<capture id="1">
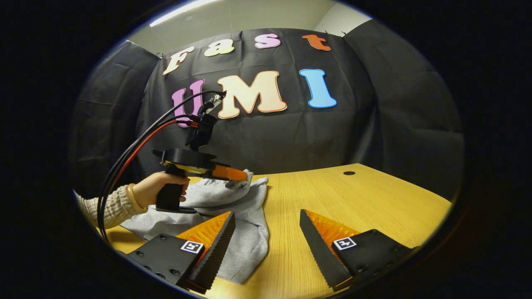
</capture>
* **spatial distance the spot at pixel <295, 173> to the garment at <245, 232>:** 50.2 cm
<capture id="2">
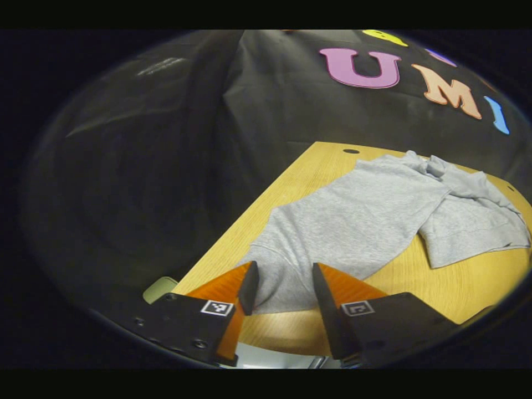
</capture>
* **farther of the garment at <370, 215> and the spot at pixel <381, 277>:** the garment at <370, 215>
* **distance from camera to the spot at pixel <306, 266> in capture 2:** 14.1 cm
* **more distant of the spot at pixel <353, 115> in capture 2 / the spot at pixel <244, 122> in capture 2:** the spot at pixel <244, 122> in capture 2
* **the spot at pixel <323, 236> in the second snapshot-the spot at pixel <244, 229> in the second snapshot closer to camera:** the spot at pixel <323, 236> in the second snapshot
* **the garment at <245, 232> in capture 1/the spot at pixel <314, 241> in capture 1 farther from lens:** the garment at <245, 232> in capture 1
